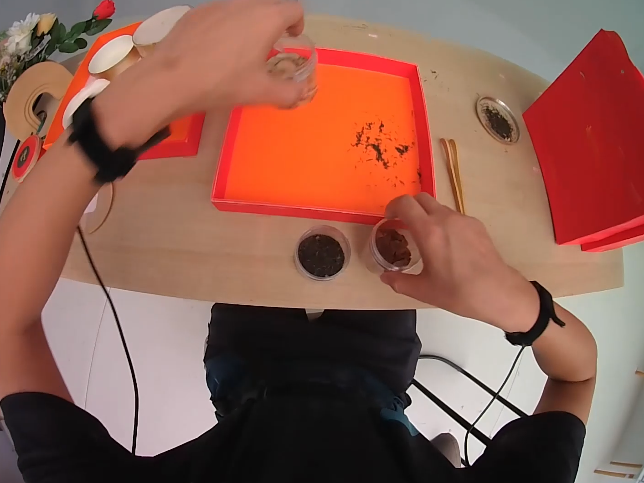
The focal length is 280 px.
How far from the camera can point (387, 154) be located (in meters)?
0.403

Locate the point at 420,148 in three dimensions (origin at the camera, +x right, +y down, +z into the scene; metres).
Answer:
(0.155, -0.144, 0.404)

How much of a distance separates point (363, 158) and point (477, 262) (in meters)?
0.237

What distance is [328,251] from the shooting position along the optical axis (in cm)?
35.5

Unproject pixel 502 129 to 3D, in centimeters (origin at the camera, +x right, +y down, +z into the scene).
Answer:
(37.1, -22.4, 45.0)

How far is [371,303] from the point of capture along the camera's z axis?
14.52 inches

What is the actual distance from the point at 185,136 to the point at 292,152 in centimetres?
15.7

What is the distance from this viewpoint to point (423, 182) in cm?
39.5

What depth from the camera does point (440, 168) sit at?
0.421 metres

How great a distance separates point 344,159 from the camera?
392 millimetres

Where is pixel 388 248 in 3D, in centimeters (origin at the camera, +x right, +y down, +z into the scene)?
(8.3, 0.9, 34.4)

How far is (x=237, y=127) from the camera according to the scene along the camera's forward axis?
15.06 inches

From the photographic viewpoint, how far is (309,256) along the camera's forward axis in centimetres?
35.6

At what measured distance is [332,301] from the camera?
1.191 feet
